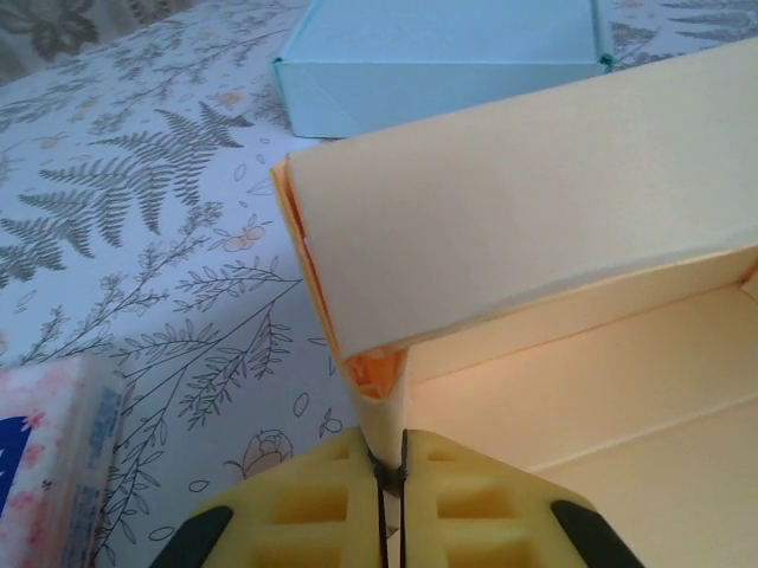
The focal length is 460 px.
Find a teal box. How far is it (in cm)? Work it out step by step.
Location: (438, 60)
Endpoints: (272, 69), (612, 69)
Apparent size = 612 − 272 = 340 px
True size ≈ 15.1 cm
Depth = focal length × true size / apparent size = 460 × 15.1 / 340 = 20.4 cm
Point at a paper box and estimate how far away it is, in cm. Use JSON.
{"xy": [533, 213], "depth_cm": 6.3}
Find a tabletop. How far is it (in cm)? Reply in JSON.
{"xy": [143, 237], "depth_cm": 21.4}
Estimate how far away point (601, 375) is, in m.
0.142
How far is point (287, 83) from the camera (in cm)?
22.4
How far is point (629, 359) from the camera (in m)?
0.144
